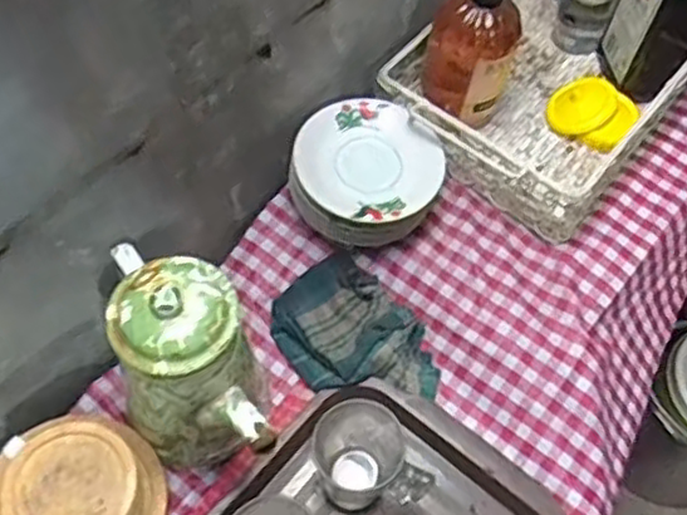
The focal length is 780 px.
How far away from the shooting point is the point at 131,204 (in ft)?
2.196

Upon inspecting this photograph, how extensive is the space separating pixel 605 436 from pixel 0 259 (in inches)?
22.07

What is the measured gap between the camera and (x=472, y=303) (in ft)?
2.578

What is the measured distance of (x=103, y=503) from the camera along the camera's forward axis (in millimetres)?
603

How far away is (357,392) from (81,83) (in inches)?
14.87

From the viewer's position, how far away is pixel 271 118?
76.9 cm

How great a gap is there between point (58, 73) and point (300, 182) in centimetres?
29.6

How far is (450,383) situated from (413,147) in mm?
241

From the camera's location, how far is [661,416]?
3.977ft

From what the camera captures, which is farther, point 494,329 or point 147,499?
point 494,329

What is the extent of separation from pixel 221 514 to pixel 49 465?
159mm

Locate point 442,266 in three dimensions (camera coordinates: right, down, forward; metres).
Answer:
(0.102, 0.010, 0.803)

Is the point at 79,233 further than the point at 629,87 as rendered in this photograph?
No

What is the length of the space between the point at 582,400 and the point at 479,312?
128 millimetres

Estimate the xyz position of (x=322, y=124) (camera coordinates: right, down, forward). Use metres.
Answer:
(-0.022, -0.136, 0.807)

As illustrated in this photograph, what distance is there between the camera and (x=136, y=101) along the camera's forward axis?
58.7 centimetres

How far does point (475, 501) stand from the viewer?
71.5cm

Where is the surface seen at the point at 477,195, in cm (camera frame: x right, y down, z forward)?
(14.5, -6.7, 84.4)

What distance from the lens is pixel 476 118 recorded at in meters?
0.864

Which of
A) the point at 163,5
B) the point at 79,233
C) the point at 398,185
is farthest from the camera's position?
the point at 398,185

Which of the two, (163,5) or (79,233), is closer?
(163,5)

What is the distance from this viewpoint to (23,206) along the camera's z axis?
1.861 ft

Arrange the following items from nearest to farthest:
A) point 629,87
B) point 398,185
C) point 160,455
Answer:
point 160,455
point 398,185
point 629,87
